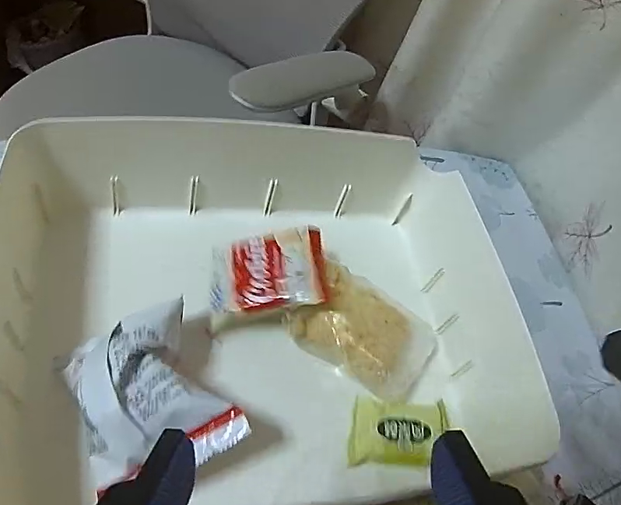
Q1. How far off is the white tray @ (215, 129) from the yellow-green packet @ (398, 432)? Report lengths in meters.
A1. 0.225 metres.

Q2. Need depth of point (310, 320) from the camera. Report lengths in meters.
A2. 0.300 metres.

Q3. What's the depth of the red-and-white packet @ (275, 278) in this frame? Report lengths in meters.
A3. 0.292 metres.

